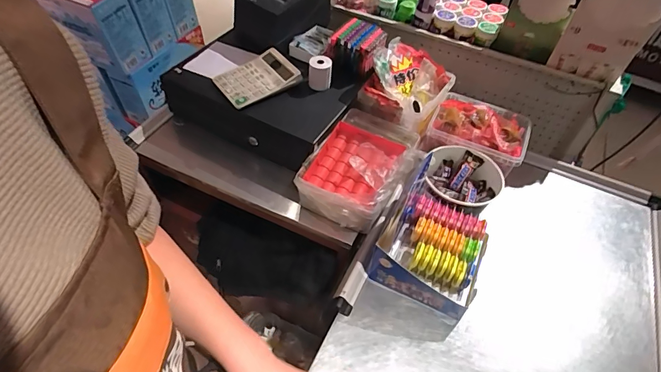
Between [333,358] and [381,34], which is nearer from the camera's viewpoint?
[333,358]

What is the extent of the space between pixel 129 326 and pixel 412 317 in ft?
1.751

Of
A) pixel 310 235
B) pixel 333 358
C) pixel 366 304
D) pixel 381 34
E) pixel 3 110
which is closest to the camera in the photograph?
pixel 3 110

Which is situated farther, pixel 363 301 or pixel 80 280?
pixel 363 301

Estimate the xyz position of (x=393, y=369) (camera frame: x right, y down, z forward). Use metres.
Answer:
(0.099, 0.288, 0.630)

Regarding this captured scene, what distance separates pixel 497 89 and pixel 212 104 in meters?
0.743

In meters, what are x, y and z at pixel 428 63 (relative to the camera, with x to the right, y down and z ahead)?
(0.230, -0.287, 0.938)

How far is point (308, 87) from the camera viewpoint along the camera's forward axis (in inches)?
35.81

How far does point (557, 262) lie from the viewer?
789 mm

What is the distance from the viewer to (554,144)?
3.660ft

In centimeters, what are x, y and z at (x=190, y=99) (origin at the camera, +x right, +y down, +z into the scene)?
(-32.9, -20.2, 93.8)

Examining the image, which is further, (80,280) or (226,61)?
(226,61)

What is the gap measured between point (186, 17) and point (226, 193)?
764 millimetres

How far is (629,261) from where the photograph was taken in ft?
2.629

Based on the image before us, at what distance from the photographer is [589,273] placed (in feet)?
2.529

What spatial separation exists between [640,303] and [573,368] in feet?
0.728

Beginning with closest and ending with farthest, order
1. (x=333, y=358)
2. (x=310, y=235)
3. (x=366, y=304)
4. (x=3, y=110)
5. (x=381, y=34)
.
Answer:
(x=3, y=110) < (x=333, y=358) < (x=366, y=304) < (x=310, y=235) < (x=381, y=34)

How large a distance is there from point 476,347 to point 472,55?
73.2cm

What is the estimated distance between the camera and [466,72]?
3.589ft

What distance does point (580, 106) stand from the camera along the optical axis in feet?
3.342

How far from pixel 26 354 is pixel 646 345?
867mm

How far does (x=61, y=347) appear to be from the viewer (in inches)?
8.18

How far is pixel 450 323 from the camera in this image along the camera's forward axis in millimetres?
683
